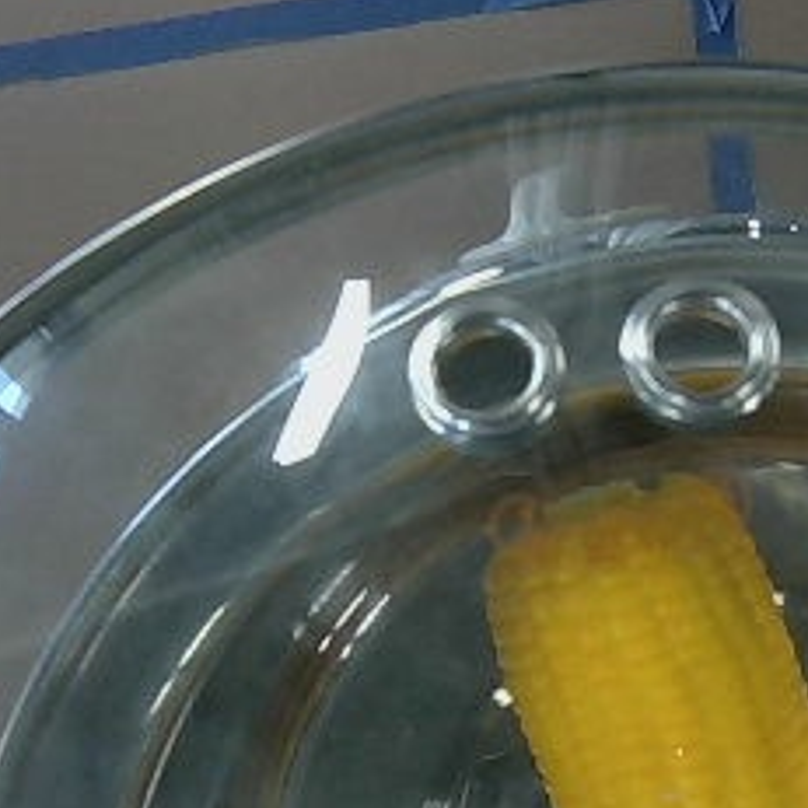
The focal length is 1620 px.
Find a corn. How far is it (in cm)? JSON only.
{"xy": [645, 648], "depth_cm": 27.2}
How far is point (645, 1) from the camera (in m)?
0.365
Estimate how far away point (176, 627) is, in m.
0.244
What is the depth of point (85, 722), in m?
0.240
